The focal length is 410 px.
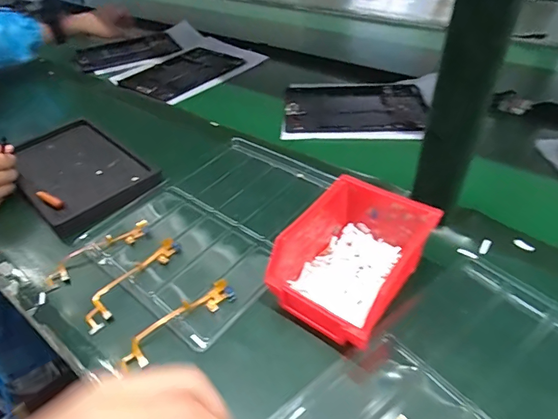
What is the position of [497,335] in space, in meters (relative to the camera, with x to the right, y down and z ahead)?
(0.192, 0.111, 0.373)

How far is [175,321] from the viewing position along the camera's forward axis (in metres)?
0.382

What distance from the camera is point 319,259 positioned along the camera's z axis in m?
0.429

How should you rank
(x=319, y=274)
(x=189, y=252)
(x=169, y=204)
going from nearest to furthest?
1. (x=319, y=274)
2. (x=189, y=252)
3. (x=169, y=204)

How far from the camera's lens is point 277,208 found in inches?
19.82

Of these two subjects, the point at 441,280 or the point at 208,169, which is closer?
the point at 441,280

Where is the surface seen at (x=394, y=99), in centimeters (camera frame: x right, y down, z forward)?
(20.9, -20.0, 75.5)

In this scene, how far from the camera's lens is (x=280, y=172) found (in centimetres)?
56.1

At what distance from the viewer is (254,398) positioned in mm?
335

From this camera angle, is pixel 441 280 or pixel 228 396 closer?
pixel 228 396

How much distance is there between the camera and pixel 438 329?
0.376 m

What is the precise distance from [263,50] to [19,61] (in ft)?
2.009

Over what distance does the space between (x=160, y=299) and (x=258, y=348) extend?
12.0 centimetres

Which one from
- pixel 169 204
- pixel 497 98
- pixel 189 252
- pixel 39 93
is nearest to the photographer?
pixel 189 252

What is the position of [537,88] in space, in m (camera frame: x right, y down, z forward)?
(0.589, -0.275, 0.971)

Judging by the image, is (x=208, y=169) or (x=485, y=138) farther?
(x=485, y=138)

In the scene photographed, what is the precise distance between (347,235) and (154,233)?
8.97 inches

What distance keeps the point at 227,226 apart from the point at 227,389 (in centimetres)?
19.5

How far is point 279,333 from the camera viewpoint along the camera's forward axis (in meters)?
0.381

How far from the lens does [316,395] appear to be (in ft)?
1.088

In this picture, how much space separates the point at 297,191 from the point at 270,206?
4.0cm

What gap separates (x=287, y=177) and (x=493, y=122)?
39.7cm

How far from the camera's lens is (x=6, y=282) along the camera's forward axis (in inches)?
17.34
